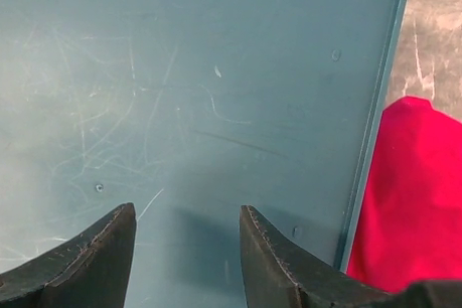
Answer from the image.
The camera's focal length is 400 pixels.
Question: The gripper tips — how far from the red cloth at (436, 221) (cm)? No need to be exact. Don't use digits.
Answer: Twenty centimetres.

